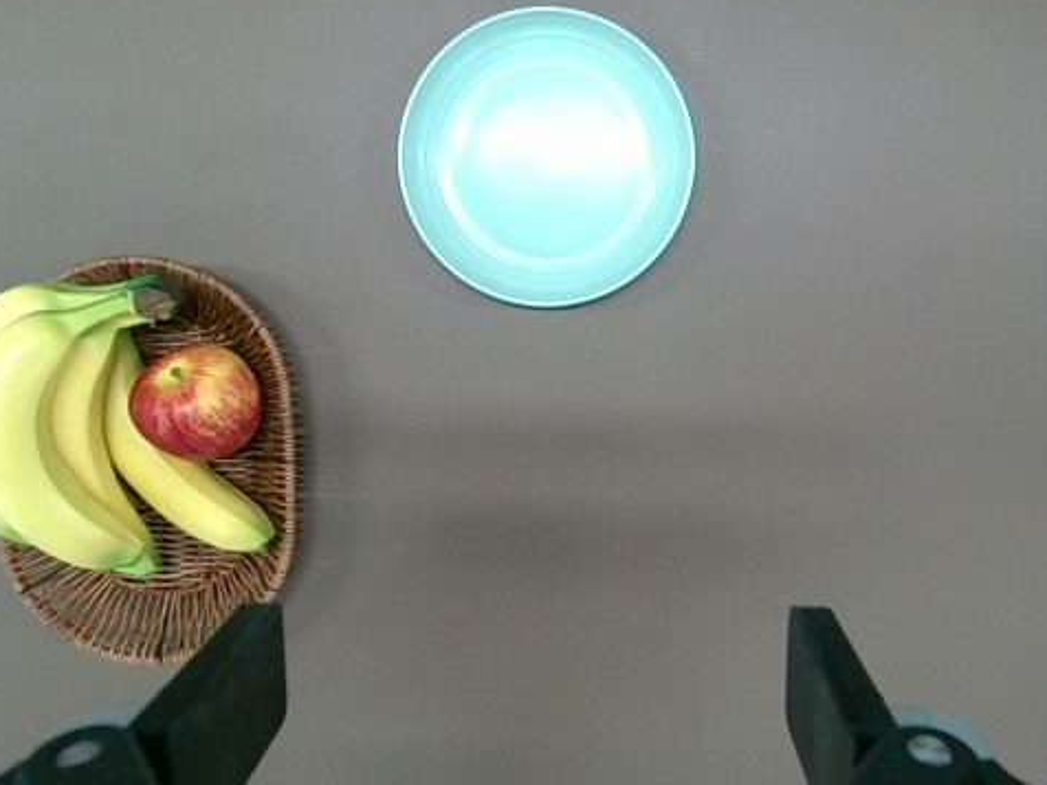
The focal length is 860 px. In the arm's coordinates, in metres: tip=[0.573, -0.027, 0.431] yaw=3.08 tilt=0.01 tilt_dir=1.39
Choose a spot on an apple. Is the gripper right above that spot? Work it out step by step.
Apple: at (196, 401)
Going straight down, the gripper lands at: (578, 332)
Error right in the image ≈ -0.236 m
Error up in the image ≈ -0.030 m
Image right, in the arm's axes = (cos(yaw), sin(yaw)) = (cos(3.08), sin(3.08)) = (-0.998, 0.062)
Image up, in the arm's axes = (-sin(yaw), cos(yaw)) = (-0.062, -0.998)
Move = error right × image right + error up × image up = -0.236 × (-0.998, 0.062) + (-0.030) × (-0.062, -0.998) = (0.237, 0.015) m
Goal = tip + move = (0.573, -0.027) + (0.237, 0.015) = (0.810, -0.012) m
Distance to move = √(0.237² + 0.015²) = 0.237 m
Lined up (within 0.02 m)? 0.237 ≥ 0.02, so no
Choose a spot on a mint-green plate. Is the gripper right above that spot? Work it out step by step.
Mint-green plate: at (548, 159)
Going straight down, the gripper lands at: (578, 332)
Error right in the image ≈ -0.018 m
Error up in the image ≈ 0.119 m
Image right, in the arm's axes = (cos(yaw), sin(yaw)) = (cos(3.08), sin(3.08)) = (-0.998, 0.062)
Image up, in the arm's axes = (-sin(yaw), cos(yaw)) = (-0.062, -0.998)
Move = error right × image right + error up × image up = -0.018 × (-0.998, 0.062) + 0.119 × (-0.062, -0.998) = (0.011, -0.120) m
Goal = tip + move = (0.573, -0.027) + (0.011, -0.120) = (0.584, -0.147) m
Distance to move = √(0.011² + (-0.120)²) = 0.121 m
Lined up (within 0.02 m)? 0.121 ≥ 0.02, so no
